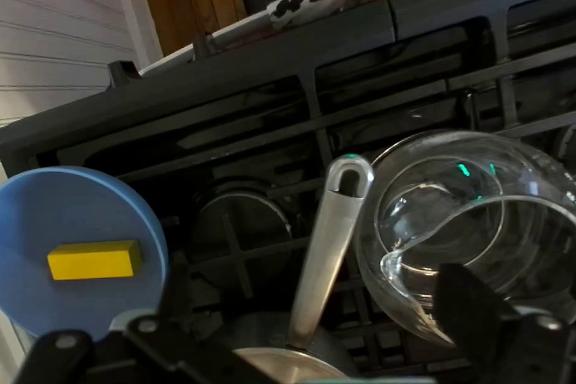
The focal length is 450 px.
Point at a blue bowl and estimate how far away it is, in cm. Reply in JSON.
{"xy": [21, 229], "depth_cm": 42.9}
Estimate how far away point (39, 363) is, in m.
0.100
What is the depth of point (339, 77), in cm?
39.1
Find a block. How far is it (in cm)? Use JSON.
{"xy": [91, 263], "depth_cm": 42.4}
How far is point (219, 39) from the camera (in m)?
0.524
